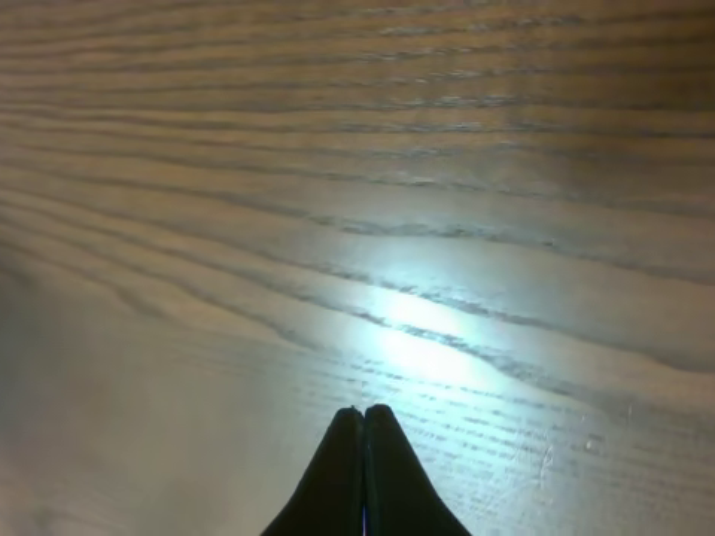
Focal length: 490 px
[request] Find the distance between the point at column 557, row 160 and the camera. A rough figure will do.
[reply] 126 mm
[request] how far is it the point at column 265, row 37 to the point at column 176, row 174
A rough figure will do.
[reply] 66 mm
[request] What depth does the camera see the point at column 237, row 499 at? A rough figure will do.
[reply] 247 mm
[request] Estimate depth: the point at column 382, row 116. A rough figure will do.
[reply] 142 mm
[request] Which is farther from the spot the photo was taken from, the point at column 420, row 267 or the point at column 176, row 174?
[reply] The point at column 176, row 174
